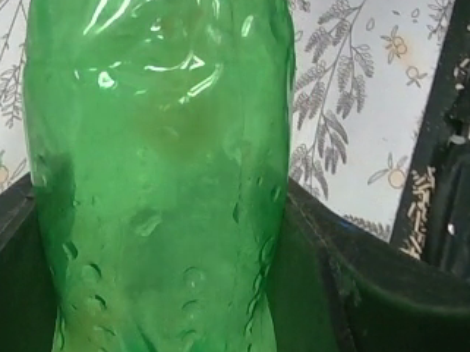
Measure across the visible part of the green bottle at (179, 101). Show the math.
Real span ≈ 4.9 cm
Edges: (25, 101), (289, 101)
Apparent span = 289 - 25 = 264 px
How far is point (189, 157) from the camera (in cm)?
9.8
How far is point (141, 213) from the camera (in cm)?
10.0
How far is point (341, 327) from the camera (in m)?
0.077
